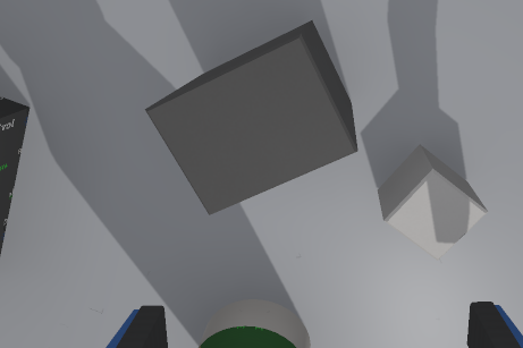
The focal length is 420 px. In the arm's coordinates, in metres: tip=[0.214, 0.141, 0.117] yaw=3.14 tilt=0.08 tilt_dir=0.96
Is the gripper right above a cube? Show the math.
Cube: at (429, 203)
Going straight down, the gripper lands at: (323, 235)
Error right in the image: about 0.035 m
Error up in the image: about 0.028 m
Image right, in the arm's axes = (cos(yaw), sin(yaw)) = (cos(3.14), sin(3.14)) = (-1.000, 0.002)
Image up, in the arm's axes = (-sin(yaw), cos(yaw)) = (-0.002, -1.000)
Move = error right * image right + error up * image up = 0.035 * (-1.000, 0.002) + 0.028 * (-0.002, -1.000) = (-0.035, -0.028) m
Target = tip + move = (0.214, 0.141) + (-0.035, -0.028) = (0.179, 0.113) m
Length of the move = sqrt((-0.035)^2 + (-0.028)^2) = 0.045 m
Lined up (within 0.02 m)? 0.045 >= 0.02, so no
